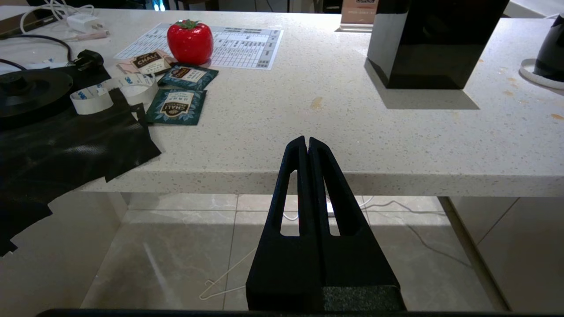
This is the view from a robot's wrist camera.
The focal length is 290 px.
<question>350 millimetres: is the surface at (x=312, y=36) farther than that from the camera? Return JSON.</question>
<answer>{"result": true}</answer>
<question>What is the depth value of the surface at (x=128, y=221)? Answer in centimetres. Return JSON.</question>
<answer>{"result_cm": 131.3}</answer>
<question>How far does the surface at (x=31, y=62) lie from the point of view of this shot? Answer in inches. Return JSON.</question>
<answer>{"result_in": 20.7}</answer>
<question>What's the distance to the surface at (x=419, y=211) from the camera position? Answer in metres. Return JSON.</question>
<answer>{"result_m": 1.373}</answer>
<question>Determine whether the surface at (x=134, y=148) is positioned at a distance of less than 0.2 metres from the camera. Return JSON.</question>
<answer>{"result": false}</answer>
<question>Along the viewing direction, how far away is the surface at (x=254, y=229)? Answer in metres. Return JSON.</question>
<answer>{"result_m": 1.288}</answer>
